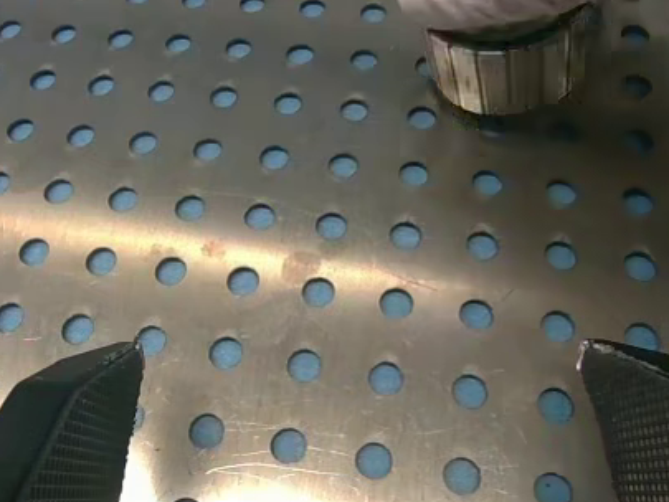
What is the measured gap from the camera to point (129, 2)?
0.564 ft

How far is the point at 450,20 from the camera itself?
12.6cm

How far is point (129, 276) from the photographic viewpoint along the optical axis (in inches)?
5.21

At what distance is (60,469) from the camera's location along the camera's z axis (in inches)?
2.63

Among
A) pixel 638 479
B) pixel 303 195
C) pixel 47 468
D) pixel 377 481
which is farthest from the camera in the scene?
pixel 303 195

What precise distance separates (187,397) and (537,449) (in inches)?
2.48

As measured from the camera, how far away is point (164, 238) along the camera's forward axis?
0.448ft

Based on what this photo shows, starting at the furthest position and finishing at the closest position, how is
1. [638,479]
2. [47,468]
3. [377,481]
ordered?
1. [377,481]
2. [638,479]
3. [47,468]

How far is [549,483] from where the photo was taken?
0.361 ft

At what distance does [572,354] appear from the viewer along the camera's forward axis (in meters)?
0.122

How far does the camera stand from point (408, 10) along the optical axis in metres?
0.131

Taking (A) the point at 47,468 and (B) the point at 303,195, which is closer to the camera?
(A) the point at 47,468

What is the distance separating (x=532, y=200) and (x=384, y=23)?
0.198 feet

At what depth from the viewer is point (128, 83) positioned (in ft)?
0.519

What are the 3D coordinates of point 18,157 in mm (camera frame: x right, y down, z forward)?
(-73, -22, 148)

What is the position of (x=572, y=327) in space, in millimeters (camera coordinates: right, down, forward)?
(44, 14, 124)

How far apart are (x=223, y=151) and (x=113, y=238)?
3.2cm

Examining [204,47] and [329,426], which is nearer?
[329,426]

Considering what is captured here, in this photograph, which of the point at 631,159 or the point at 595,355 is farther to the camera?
the point at 631,159

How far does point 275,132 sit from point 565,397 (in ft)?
0.270

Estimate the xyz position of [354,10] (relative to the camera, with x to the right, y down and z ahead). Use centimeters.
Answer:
(0.5, -6.0, 16.8)

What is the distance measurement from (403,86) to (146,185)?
0.208ft

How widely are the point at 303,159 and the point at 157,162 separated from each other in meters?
0.033
